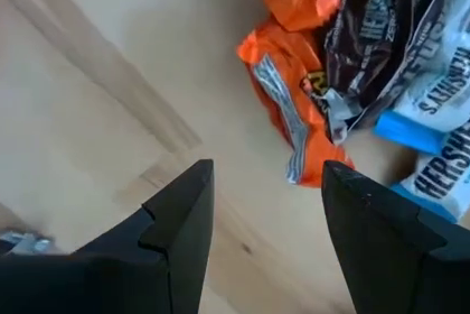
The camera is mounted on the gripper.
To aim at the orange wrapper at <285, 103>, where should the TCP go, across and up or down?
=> 6 millimeters right, 11 millimeters up
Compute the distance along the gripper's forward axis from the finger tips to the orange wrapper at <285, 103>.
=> About 42 millimeters
